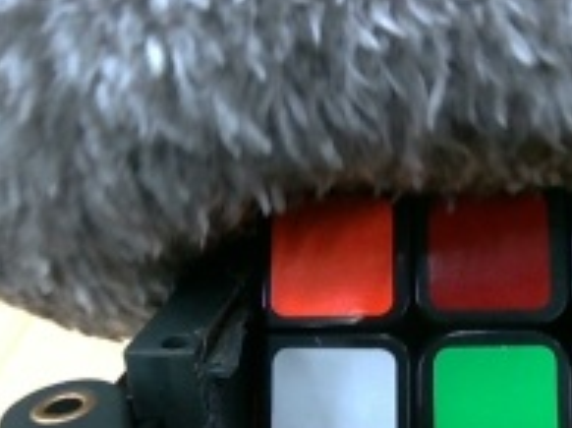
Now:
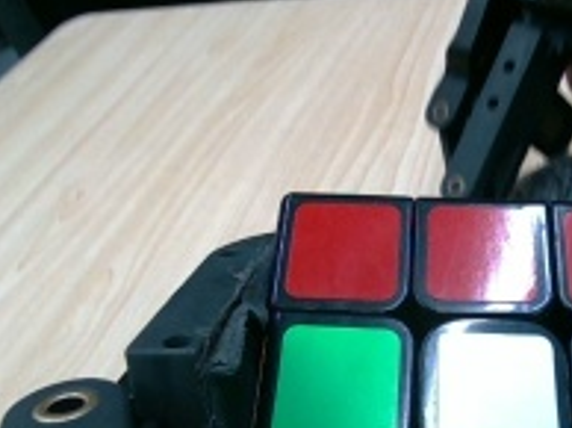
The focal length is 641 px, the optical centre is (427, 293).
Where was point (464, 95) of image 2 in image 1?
moved
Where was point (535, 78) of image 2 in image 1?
moved
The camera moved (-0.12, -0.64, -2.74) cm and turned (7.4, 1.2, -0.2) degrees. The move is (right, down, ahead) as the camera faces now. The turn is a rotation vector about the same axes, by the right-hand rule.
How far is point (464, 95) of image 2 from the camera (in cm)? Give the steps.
Same point in image 1: it moved, so can't triangulate
Depth by eye ≈ 17.3 cm
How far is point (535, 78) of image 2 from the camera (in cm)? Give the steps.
Same point in image 1: it moved, so can't triangulate
Depth by eye ≈ 16.8 cm
